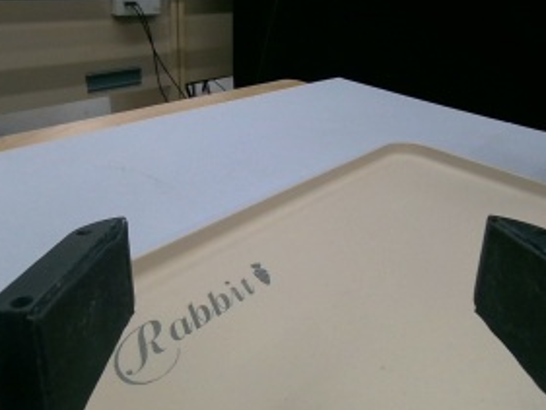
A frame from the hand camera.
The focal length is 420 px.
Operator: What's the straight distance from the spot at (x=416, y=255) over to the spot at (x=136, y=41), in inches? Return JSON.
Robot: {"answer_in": 55.1}
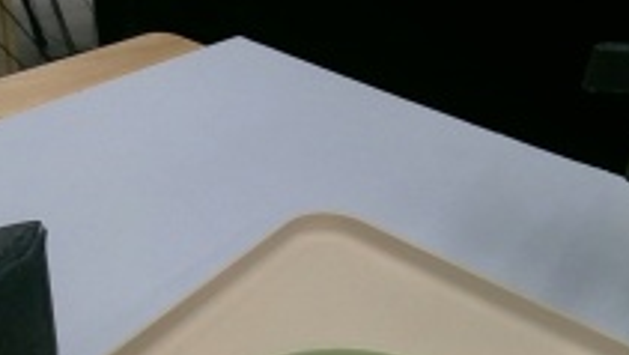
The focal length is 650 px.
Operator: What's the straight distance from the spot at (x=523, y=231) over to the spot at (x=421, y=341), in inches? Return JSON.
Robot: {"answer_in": 5.3}
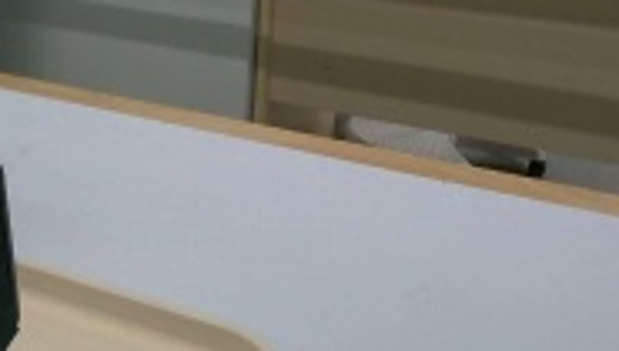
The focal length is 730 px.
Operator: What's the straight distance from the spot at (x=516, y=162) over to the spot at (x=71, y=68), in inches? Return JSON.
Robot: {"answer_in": 44.6}
